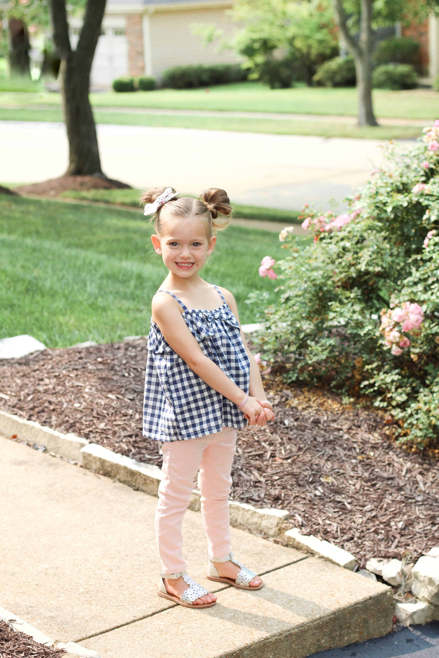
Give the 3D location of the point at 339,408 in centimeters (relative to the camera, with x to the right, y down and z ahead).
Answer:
(68, 46, 452)

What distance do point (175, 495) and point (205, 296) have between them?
73cm

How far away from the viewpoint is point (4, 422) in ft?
14.7

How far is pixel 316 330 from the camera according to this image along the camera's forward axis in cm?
480

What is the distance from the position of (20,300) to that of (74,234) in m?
2.65

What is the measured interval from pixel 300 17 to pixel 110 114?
47.7ft

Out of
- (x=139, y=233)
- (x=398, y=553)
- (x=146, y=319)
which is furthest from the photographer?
(x=139, y=233)

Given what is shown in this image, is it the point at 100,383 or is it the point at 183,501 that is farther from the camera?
the point at 100,383

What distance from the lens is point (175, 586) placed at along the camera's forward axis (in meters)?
2.89

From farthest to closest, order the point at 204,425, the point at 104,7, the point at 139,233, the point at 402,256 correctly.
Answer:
1. the point at 104,7
2. the point at 139,233
3. the point at 402,256
4. the point at 204,425

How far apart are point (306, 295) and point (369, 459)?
1.22m

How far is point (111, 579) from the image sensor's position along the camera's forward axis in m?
3.05

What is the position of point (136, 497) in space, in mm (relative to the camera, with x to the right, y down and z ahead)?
(-398, 808, 3789)

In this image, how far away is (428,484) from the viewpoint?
3824 mm

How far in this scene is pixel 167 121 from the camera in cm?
2402

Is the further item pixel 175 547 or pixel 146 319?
pixel 146 319

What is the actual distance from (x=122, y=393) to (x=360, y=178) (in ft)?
33.1

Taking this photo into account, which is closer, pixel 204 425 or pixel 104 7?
pixel 204 425

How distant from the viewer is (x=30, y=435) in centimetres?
438

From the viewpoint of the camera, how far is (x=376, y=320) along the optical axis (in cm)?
464

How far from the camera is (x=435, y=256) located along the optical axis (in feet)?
13.8

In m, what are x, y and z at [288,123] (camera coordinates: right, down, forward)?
(2.03, -6.01, 23.11)

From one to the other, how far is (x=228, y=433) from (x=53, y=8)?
10879 millimetres
